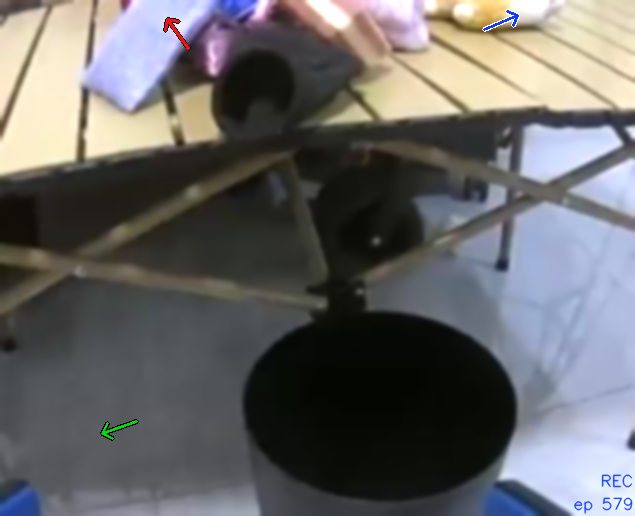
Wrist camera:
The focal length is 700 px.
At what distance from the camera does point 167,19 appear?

About 45.2 cm.

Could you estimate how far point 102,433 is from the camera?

86.3 cm, roughly.

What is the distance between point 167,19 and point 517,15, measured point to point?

About 33.2 cm.

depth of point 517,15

The camera is 60.5 cm from point 517,15.

